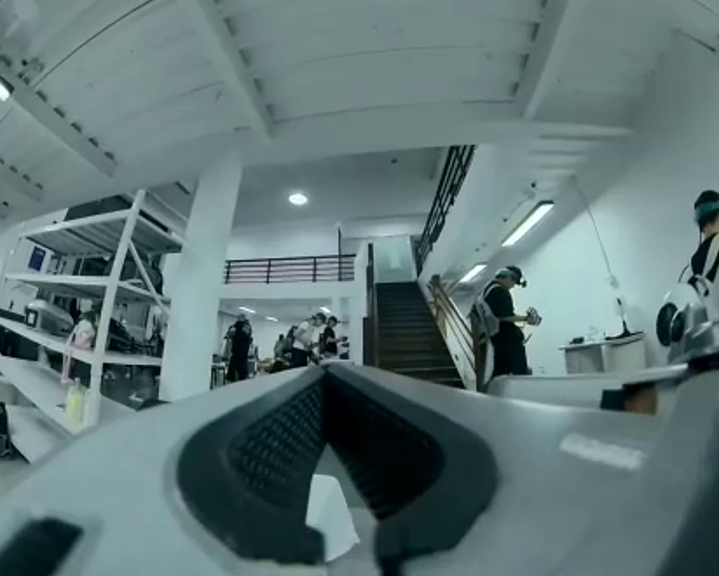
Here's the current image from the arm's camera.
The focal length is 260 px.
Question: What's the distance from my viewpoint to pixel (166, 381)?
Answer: It's 1.36 m away.

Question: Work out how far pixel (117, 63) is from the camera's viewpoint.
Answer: That's 0.95 m.

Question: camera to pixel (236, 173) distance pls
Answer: It's 1.89 m away.

